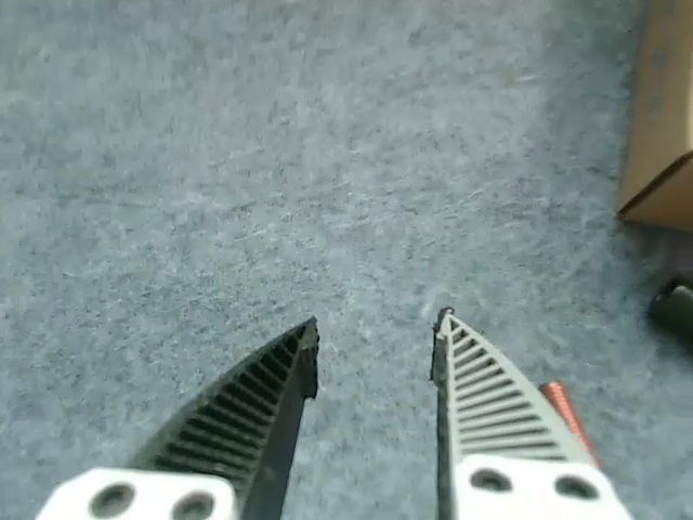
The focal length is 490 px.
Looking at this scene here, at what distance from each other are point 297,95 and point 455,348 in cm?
16.1

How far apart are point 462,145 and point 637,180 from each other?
69 mm

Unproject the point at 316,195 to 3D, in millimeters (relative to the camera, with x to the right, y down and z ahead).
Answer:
(-13, -28, 213)

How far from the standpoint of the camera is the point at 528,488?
0.073m

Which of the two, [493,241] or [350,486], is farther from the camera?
[493,241]

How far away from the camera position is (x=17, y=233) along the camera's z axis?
218mm

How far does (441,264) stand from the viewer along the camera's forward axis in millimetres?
198

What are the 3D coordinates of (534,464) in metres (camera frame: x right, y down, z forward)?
(0.030, 0.032, 0.077)

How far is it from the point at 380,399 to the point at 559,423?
3.88 inches

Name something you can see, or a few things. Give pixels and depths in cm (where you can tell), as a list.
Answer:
- bolt (563,410)
- box (661,141): 17.5 cm
- loose sleeve (674,302): 17.3 cm

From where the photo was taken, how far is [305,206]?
0.694ft

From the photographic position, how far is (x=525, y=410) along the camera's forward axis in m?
0.093

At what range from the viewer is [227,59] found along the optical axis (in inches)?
9.55

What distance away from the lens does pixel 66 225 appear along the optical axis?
0.217 metres

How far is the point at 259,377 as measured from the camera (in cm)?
10.8

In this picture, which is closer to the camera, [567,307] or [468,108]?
[567,307]

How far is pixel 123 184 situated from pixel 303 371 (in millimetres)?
150

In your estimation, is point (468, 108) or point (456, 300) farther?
point (468, 108)
